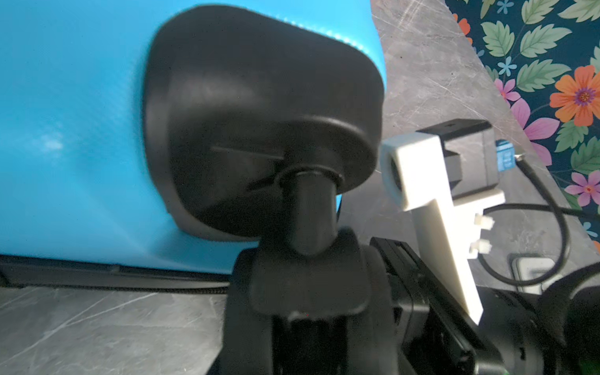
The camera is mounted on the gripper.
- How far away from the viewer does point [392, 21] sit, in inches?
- 18.1 inches
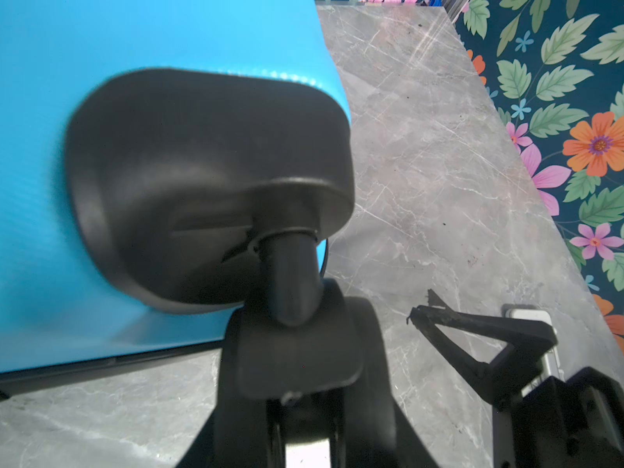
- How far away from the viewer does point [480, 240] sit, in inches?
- 15.0 inches
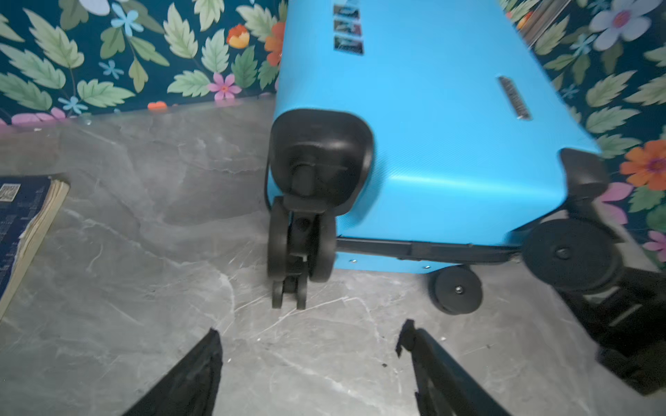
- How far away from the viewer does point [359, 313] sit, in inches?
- 13.0 inches
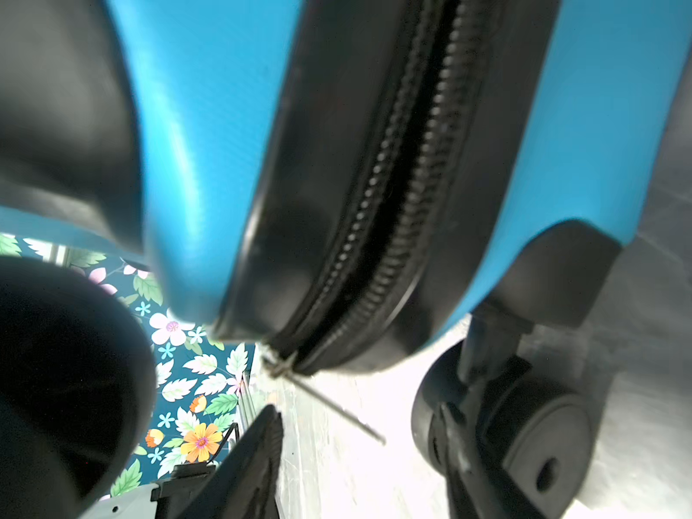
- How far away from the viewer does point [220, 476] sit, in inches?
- 2.6 inches
